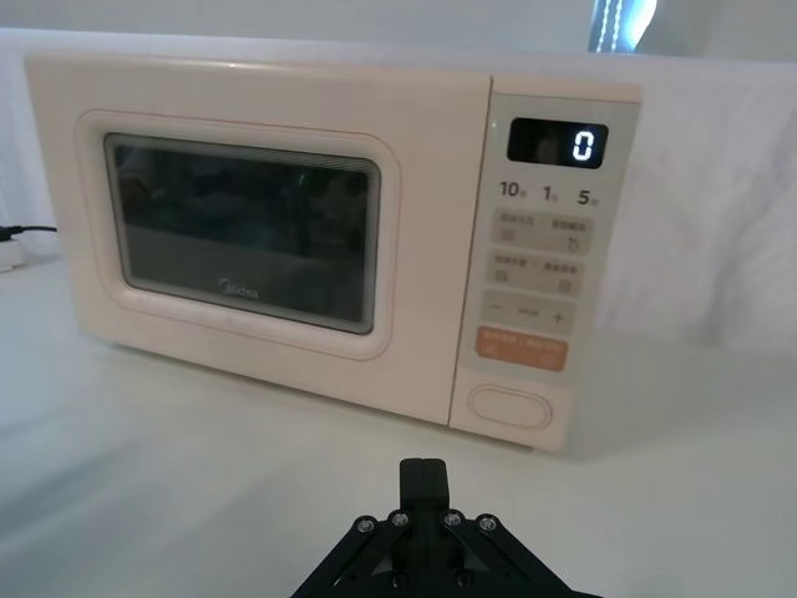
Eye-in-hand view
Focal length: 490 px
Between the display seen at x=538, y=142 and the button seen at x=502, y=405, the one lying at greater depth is the button.
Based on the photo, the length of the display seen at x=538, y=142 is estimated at 5.1cm.
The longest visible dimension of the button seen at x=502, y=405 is 5.7cm.
